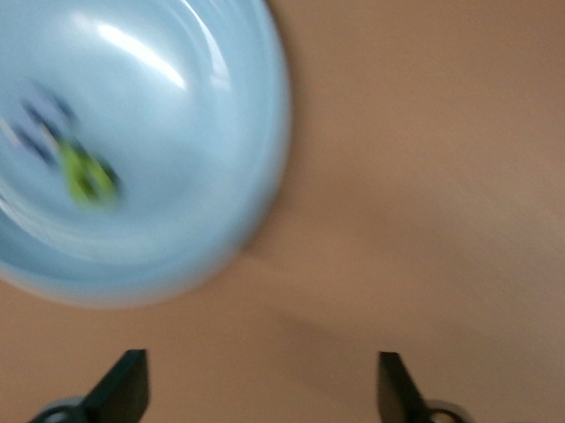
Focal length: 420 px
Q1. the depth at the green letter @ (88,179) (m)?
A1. The green letter @ (88,179) sits about 0.227 m away.

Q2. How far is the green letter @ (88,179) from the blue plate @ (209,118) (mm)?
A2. The distance is about 74 mm.

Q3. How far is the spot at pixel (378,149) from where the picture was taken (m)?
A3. It's about 0.222 m away.

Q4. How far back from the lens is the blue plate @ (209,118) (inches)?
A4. The camera is 8.5 in from the blue plate @ (209,118).

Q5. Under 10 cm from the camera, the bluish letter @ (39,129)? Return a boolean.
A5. false

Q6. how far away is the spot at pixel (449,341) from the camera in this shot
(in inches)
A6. I'd say 9.6 in.

